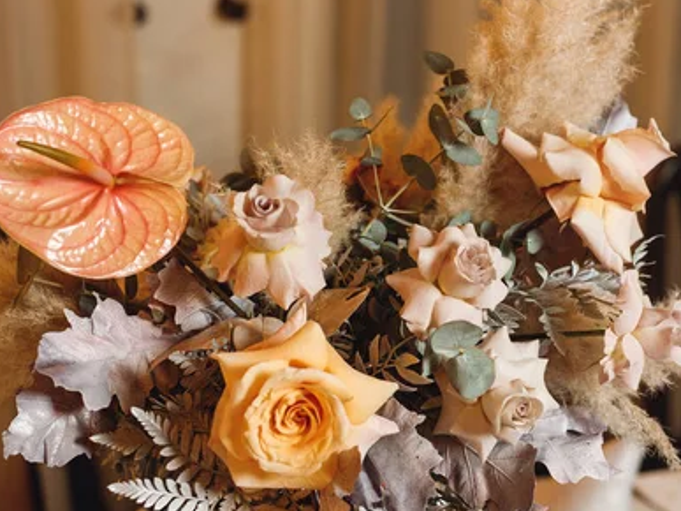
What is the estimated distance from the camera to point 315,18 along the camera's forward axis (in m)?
2.27

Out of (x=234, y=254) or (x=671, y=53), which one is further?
(x=671, y=53)

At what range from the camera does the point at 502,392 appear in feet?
2.20

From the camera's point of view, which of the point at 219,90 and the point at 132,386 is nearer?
the point at 132,386

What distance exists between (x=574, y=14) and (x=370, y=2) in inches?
64.5

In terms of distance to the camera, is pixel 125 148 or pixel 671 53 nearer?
pixel 125 148

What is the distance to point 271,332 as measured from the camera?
2.25ft

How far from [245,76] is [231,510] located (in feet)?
5.73

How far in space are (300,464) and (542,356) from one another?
0.65 ft

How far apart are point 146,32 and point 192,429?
64.9 inches

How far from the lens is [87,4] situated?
2055mm

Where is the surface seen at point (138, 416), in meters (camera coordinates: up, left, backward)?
(-0.09, 0.12, -0.66)

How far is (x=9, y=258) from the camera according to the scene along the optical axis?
29.9 inches

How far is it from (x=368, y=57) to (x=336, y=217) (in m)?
1.69

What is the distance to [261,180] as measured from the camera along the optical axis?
2.59 ft

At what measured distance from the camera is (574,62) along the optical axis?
0.76 metres

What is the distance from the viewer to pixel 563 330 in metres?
0.73

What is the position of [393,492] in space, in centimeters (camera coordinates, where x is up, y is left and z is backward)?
(-14, -3, -67)

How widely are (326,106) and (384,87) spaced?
5.3 inches

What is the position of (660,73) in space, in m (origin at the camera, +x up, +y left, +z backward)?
(0.39, -0.69, -2.44)

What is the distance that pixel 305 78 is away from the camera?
2.30 metres
